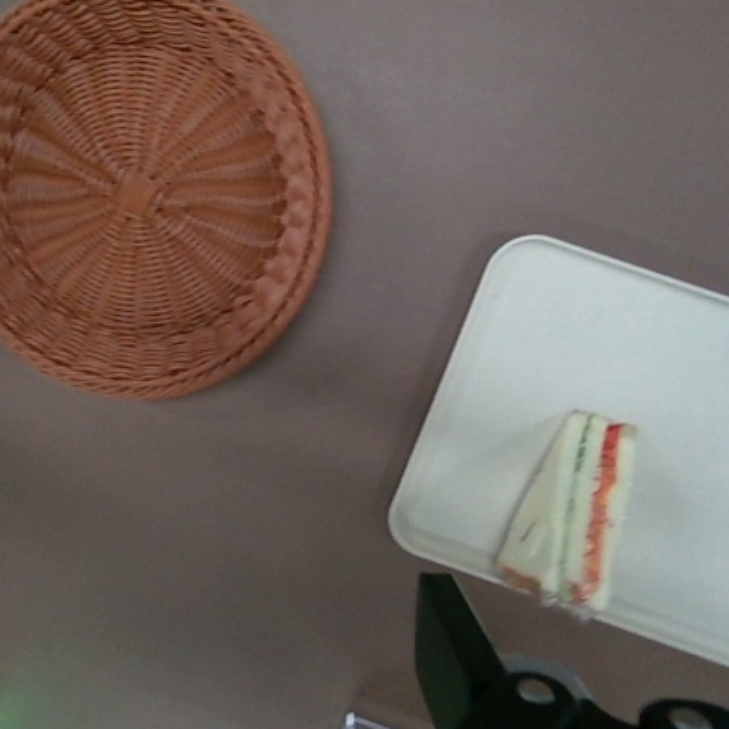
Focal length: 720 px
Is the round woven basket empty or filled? The round woven basket is empty.
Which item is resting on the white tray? A wedge-shaped sandwich is resting on the white tray.
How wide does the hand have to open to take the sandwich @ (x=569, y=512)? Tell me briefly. I'd say 7.5cm.
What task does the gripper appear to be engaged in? Picking up or placing a sandwich
